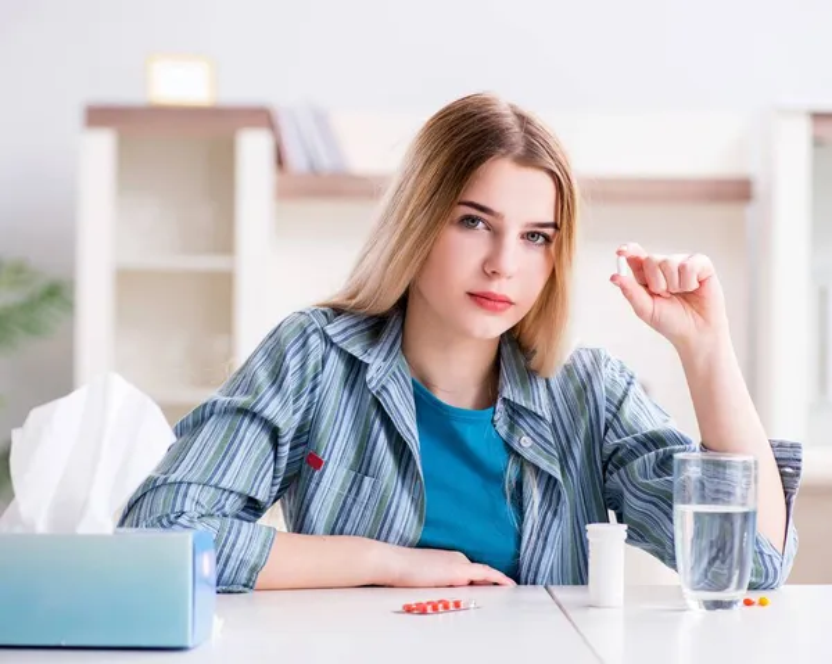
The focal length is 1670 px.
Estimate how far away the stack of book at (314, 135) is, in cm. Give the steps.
Edge pixels: (274, 108), (347, 170)
Physical size ≈ 23.1 cm
Size in the image = √((347 - 274)² + (170 - 108)²) = 96 px
Depth = focal length · physical size / size in the image = 1670 · 23.1 / 96 = 401.8 cm
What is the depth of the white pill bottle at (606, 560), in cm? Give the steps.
Edge pixels: (606, 523), (606, 607)
Physical size ≈ 7.7 cm
Size in the image = 607 - 523 = 84 px
Depth = focal length · physical size / size in the image = 1670 · 7.7 / 84 = 153.1 cm
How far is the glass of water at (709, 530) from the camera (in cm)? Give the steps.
Edge pixels: (714, 452), (714, 609)
Physical size ≈ 14.2 cm
Size in the image = 609 - 452 = 157 px
Depth = focal length · physical size / size in the image = 1670 · 14.2 / 157 = 151.0 cm
